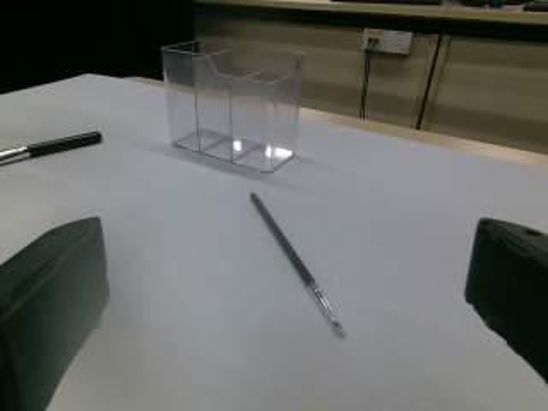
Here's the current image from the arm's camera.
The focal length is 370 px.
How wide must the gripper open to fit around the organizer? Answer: 13.1 cm
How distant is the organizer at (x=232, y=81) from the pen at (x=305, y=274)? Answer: 18.3 cm
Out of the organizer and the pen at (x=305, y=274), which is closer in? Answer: the pen
